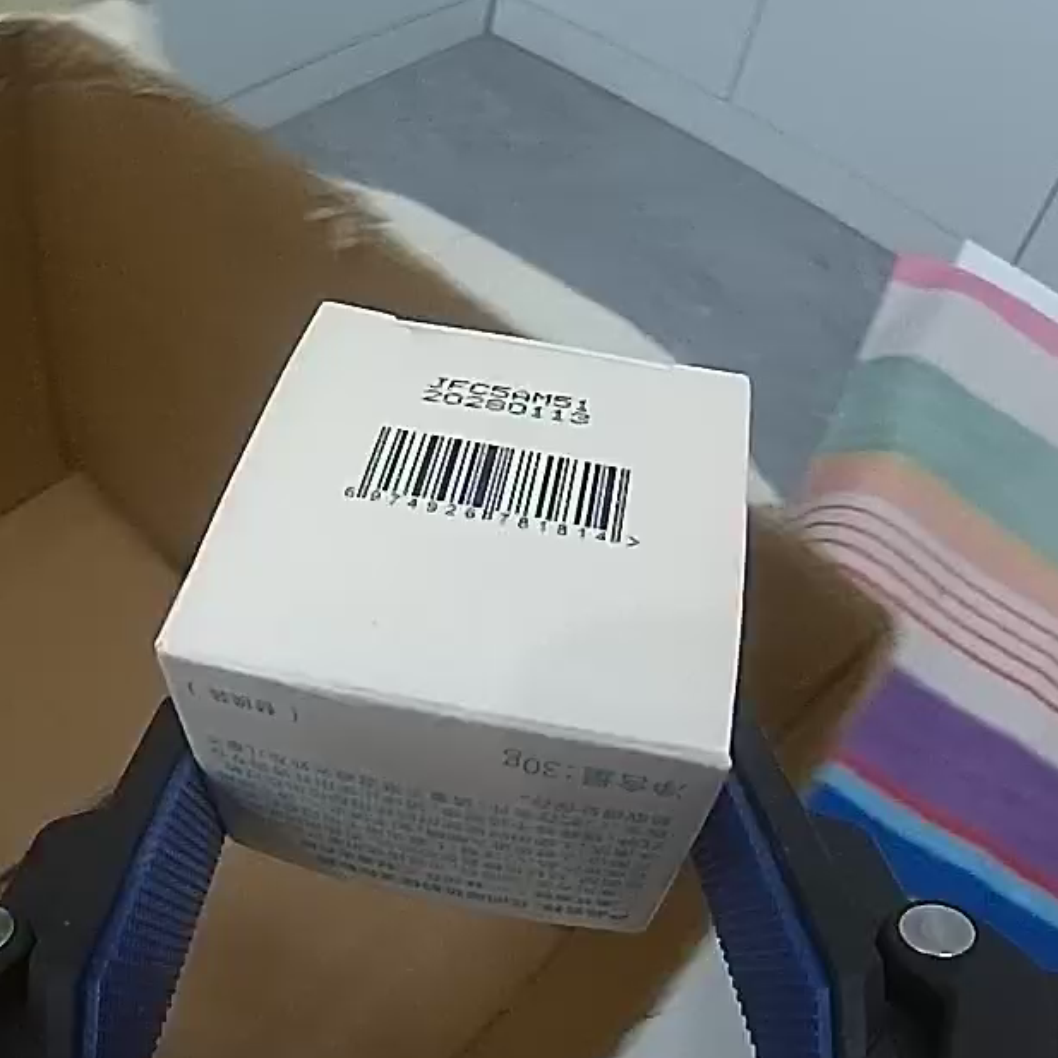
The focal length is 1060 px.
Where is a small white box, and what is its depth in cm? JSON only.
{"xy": [450, 643], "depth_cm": 8.8}
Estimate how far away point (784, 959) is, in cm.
7.7
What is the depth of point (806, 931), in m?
0.076
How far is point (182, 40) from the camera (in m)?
1.130
